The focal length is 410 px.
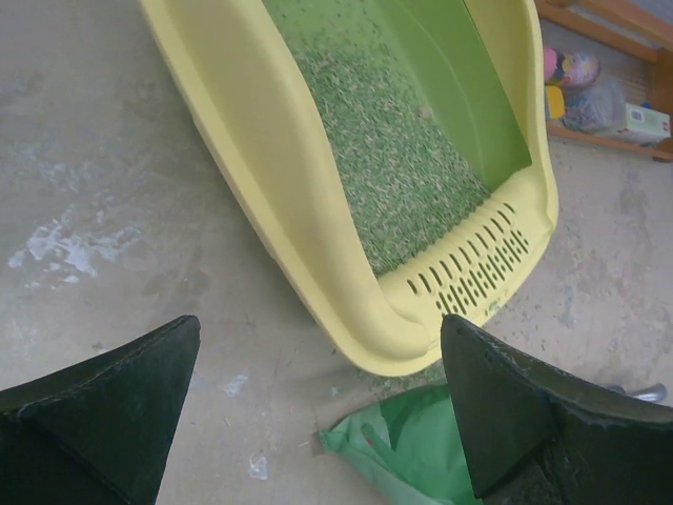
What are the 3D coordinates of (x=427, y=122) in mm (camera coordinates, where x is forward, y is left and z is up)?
(432, -91, 141)

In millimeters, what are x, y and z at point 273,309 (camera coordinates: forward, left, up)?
(338, 56, -44)

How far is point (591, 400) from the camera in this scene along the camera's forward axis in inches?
2.89

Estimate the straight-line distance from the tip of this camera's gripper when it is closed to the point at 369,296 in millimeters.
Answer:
112

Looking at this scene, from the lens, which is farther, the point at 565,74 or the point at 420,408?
the point at 565,74

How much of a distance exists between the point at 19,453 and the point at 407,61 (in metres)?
0.443

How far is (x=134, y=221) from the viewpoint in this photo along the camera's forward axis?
0.295m

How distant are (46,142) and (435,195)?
32.4 cm

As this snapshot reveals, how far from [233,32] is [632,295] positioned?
0.654 m

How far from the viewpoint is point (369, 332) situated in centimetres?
26.7

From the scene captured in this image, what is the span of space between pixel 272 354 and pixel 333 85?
0.244 m

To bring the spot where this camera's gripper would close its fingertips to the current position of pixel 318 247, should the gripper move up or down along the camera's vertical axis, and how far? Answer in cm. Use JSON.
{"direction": "up", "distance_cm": 3.0}

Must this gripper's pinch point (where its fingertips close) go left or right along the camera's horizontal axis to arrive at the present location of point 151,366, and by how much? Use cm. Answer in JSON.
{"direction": "left", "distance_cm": 4.3}

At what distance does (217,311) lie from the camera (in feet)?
1.036

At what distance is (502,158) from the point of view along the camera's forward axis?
395 mm

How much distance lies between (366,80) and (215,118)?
0.664 feet

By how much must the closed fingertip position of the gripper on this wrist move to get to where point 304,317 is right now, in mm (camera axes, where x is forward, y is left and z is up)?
(201, 24, -27)

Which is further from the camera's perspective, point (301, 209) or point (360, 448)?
point (360, 448)

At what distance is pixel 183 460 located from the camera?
0.293m

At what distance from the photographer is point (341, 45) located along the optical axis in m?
0.390

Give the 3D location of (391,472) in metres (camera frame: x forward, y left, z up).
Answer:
(0.312, -0.038, -0.167)

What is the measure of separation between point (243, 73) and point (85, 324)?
0.196 m

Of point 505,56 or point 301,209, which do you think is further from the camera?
point 505,56

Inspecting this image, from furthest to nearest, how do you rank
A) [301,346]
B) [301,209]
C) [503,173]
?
1. [503,173]
2. [301,346]
3. [301,209]

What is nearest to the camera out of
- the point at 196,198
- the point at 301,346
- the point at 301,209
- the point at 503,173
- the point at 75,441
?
the point at 75,441

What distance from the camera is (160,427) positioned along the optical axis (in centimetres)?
11.5

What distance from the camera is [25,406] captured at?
0.068 m
